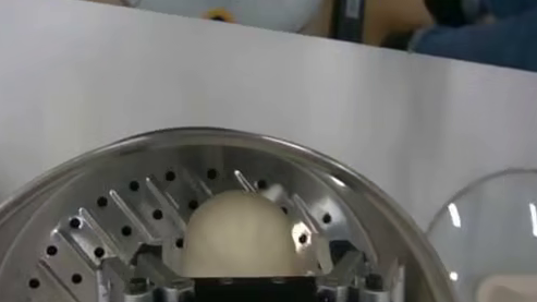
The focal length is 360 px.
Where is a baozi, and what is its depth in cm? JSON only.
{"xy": [239, 234], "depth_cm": 23.2}
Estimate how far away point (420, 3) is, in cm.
118.8
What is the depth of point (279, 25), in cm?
89.1
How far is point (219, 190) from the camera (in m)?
0.25
